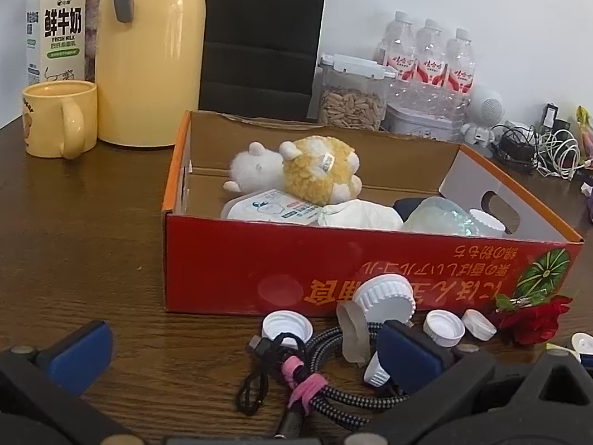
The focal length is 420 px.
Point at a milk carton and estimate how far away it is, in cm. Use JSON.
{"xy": [54, 3], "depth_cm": 47.9}
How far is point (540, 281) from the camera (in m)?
0.27
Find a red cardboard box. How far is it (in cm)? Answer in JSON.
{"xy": [221, 265], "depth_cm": 23.9}
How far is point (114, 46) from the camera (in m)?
0.45
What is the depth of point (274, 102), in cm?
62.3
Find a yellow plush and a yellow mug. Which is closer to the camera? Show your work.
Yellow plush: at (321, 167), depth: about 29.7 cm
Yellow mug: at (57, 111), depth: about 42.3 cm
Comparison: 29.7 < 42.3
Answer: yellow plush
